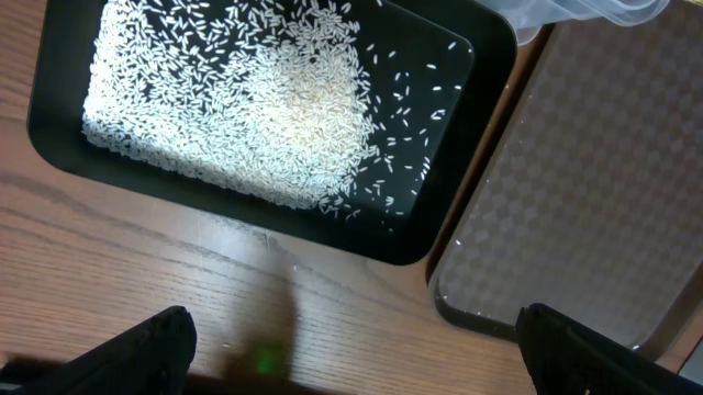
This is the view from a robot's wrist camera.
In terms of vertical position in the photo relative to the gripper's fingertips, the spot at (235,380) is further down.
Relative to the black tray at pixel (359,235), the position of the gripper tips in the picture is lower.
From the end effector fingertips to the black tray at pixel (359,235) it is 0.20 m.
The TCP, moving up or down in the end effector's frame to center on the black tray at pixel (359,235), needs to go 0.09 m down.
